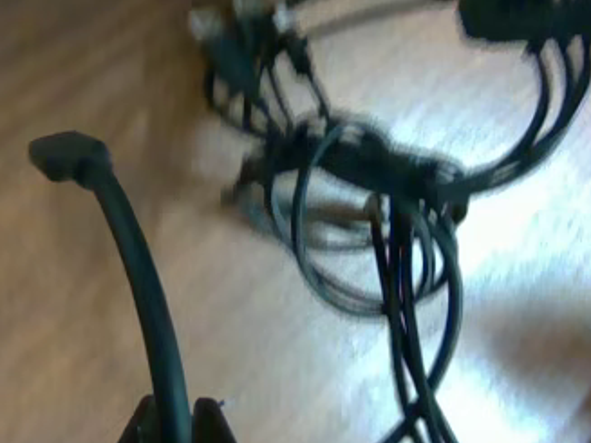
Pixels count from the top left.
From this vantage point, how far off is the spot at pixel column 118, row 147?
Answer:
22 centimetres.
From this vantage point, how far off is the spot at pixel column 67, row 205?
Answer:
21 centimetres.
From this vantage point, how far off is the spot at pixel column 188, row 302?
Answer:
23 centimetres.
From this vantage point, how far off is the spot at pixel column 570, row 357?
Answer:
33 centimetres.
From this vantage point, how far off is the spot at pixel column 136, row 71?
Answer:
23 centimetres.
From this vantage point, how far off is the spot at pixel column 105, row 366?
Answer:
22 centimetres.
